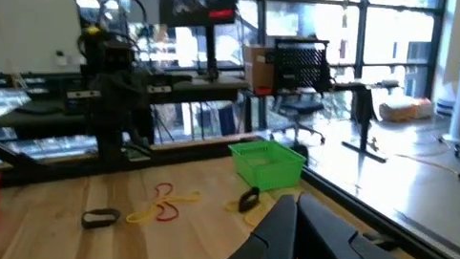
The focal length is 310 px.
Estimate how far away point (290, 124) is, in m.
3.75
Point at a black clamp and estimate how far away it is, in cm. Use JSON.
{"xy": [98, 224], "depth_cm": 47.1}
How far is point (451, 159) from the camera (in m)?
3.27
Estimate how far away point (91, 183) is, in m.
0.63
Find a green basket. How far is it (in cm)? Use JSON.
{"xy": [279, 174], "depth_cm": 58.4}
